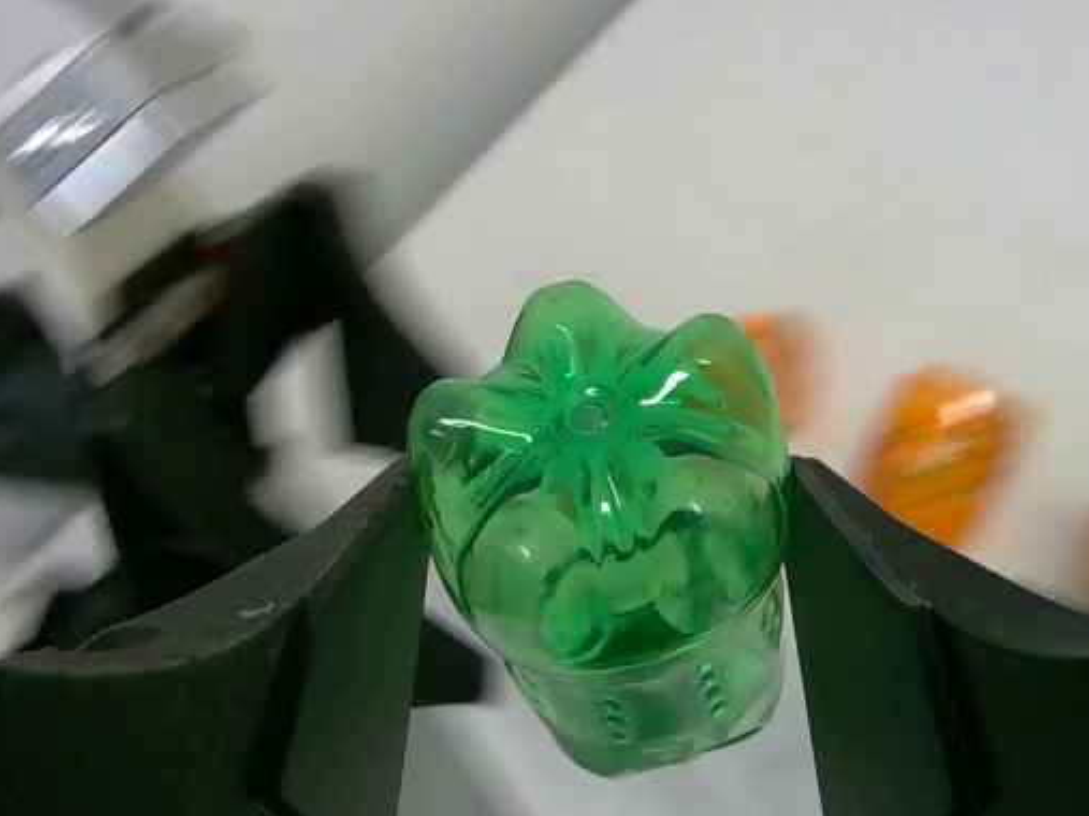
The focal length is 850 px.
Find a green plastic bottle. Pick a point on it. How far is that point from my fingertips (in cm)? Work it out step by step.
Where the fingertips would meet: at (607, 477), depth ≈ 14.9 cm
Green plastic bottle: at (604, 477), depth ≈ 12.0 cm
Ahead = object depth − fingertip depth = 12.0 − 14.9 = -2.9 cm
Right of the fingertips ≈ 0.0 cm
Down from the fingertips ≈ -0.4 cm
Distance = √(ahead² + right² + down²) = √((-2.9)² + 0.0² + (-0.4)²) = 2.9 cm
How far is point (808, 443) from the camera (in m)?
0.493
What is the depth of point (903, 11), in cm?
64.7
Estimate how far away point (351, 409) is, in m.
0.300
